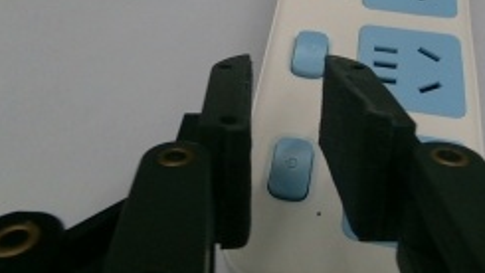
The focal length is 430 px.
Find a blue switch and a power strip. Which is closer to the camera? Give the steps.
Blue switch: at (290, 167), depth: about 12.4 cm
Power strip: at (373, 2), depth: about 16.1 cm
Compare the depths: 12.4 < 16.1
Answer: blue switch
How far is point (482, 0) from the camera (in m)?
0.201
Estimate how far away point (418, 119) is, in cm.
13.2
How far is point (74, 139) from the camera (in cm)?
16.7
